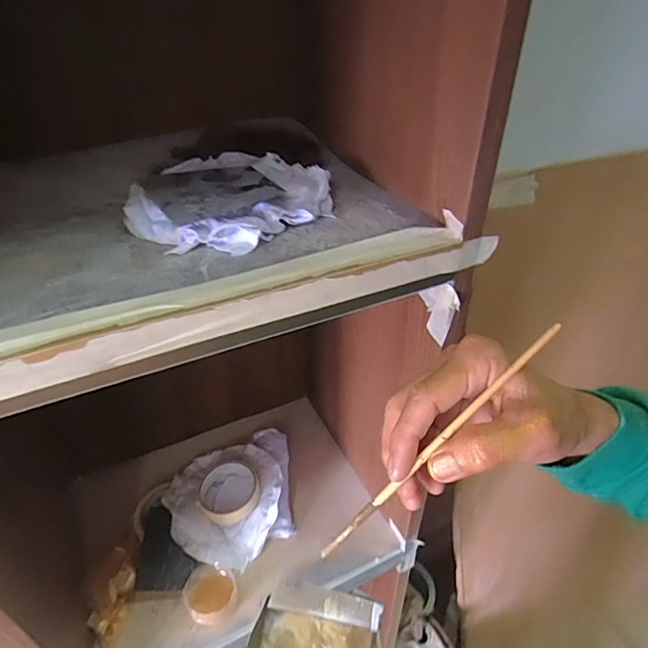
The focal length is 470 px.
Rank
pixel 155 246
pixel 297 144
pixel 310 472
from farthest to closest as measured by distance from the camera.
pixel 310 472, pixel 297 144, pixel 155 246

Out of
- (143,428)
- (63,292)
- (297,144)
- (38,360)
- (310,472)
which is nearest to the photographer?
(38,360)

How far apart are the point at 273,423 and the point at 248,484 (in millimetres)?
132

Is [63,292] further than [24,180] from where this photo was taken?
No

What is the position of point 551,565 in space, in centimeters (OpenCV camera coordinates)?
(58.8, 62.2, 121.7)

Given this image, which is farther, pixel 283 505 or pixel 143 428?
pixel 143 428

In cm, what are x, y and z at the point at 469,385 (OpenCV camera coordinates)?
(8.0, 3.3, 25.9)

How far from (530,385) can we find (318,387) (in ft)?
1.96

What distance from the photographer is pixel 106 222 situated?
38.9cm

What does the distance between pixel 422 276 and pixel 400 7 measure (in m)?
0.20

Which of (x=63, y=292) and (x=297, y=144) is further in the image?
(x=297, y=144)

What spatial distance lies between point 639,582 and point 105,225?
4.849 feet

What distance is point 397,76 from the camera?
373mm

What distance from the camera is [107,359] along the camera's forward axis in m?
0.29

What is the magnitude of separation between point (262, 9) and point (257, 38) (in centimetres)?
4.0

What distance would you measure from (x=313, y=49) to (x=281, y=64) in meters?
0.07

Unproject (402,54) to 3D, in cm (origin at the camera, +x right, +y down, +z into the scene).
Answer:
(5.8, -19.9, 34.9)

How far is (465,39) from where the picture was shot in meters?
0.28

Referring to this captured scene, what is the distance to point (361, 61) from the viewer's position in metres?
0.44

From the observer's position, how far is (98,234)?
1.219ft

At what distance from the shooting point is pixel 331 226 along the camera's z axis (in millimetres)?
380

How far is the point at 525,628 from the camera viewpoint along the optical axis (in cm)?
123.3

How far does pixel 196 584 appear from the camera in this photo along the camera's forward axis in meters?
0.60
